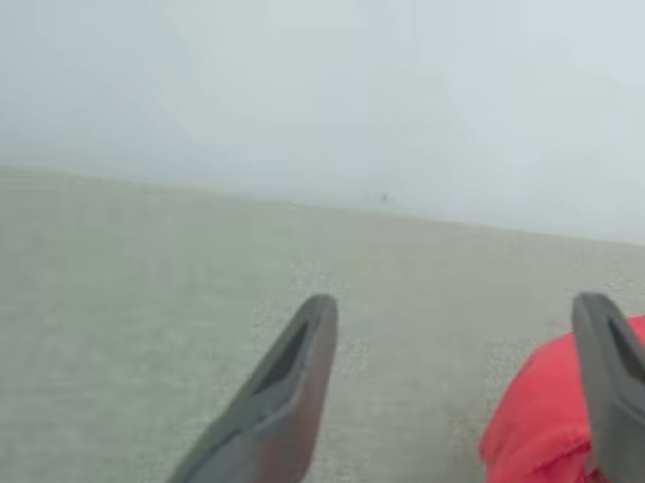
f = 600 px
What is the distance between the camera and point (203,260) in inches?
Approximately 12.8 inches.
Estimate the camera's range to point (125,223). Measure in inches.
Approximately 13.5 inches.
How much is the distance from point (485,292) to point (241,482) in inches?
Approximately 11.8 inches.
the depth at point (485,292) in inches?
Approximately 13.8 inches.
